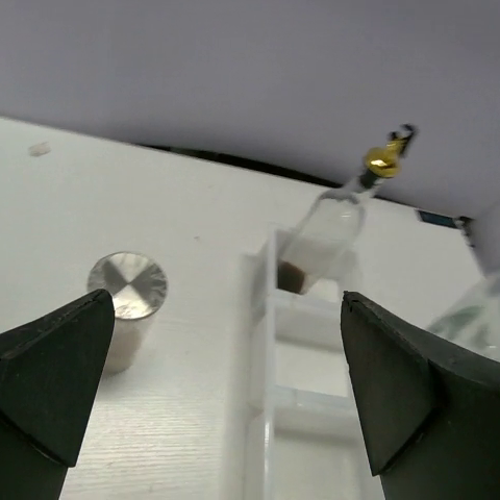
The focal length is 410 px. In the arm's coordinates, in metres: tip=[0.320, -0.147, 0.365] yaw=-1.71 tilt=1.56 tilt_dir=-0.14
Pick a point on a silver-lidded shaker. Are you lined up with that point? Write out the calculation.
Silver-lidded shaker: pixel (126, 288)
Spot straight below the gripper: (102, 474)
Gap right in the picture ~ -0.025 m, ignoring height (the point only appears right of the landing spot because of the viewpoint)
Gap up in the picture ~ 0.119 m
Picture right, in the arm's axes = (cos(yaw), sin(yaw)) = (cos(-1.71), sin(-1.71)) = (-0.139, -0.990)
Picture up, in the arm's axes = (-sin(yaw), cos(yaw)) = (0.990, -0.139)
Move = gap right * picture right + gap up * picture up = -0.025 * (-0.139, -0.990) + 0.119 * (0.990, -0.139) = (0.121, 0.008) m
New position = tip + move = (0.320, -0.147) + (0.121, 0.008) = (0.441, -0.139) m
Length of the move = sqrt(0.121**2 + 0.008**2) = 0.121 m
Lined up (within 0.02 m)? 0.121 >= 0.02, so no
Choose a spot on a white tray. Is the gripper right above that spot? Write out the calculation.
White tray: pixel (260, 396)
Spot straight below the gripper: (102, 474)
Gap right in the picture ~ 0.144 m
Gap up in the picture ~ 0.078 m
Picture right, in the arm's axes = (cos(yaw), sin(yaw)) = (cos(-1.71), sin(-1.71)) = (-0.139, -0.990)
Picture up, in the arm's axes = (-sin(yaw), cos(yaw)) = (0.990, -0.139)
Move = gap right * picture right + gap up * picture up = 0.144 * (-0.139, -0.990) + 0.078 * (0.990, -0.139) = (0.057, -0.153) m
New position = tip + move = (0.320, -0.147) + (0.057, -0.153) = (0.377, -0.300) m
Length of the move = sqrt(0.057**2 + (-0.153)**2) = 0.163 m
Lined up (within 0.02 m)? 0.163 >= 0.02, so no
